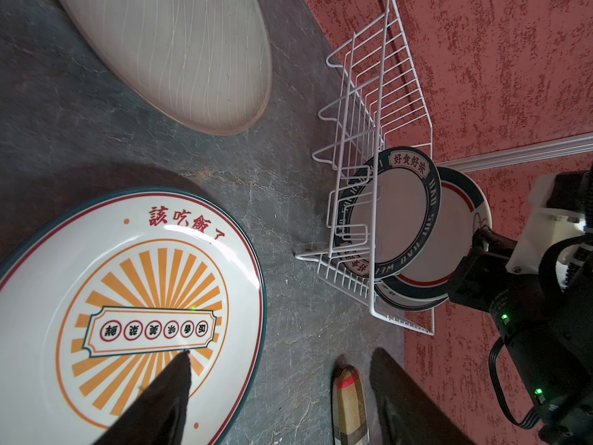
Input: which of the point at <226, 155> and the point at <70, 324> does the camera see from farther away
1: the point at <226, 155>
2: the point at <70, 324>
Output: 1: the point at <226, 155>
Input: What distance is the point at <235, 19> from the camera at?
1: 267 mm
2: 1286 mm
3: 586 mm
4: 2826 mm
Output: 1: 267 mm
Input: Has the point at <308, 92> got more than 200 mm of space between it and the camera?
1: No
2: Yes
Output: 2: Yes
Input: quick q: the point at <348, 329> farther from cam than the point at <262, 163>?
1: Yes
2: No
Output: 1: Yes
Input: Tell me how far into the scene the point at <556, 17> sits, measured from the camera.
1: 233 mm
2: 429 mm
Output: 2: 429 mm
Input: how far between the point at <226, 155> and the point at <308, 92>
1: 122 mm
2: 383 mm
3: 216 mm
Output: 3: 216 mm
